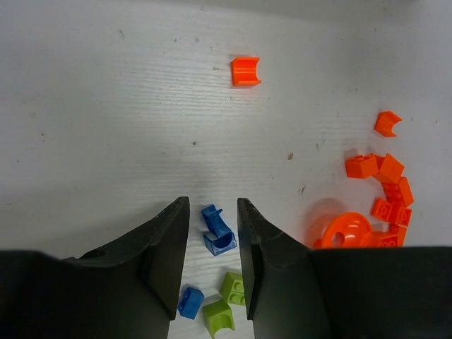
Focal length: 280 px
Input: I'm aiming for the small orange brick at (382,208): left or right from here?
Output: right
Input: Please say distance from gripper finger tip until the small blue brick at (188,306).
Output: roughly 0.072 meters
Input: you're the gripper. is the green brick at (231,292) less than 0.03 meters from your fingertips? Answer yes or no.
Output: no
Input: What's the distance to the small orange brick at (382,208) from the camera position?
Output: roughly 0.229 meters
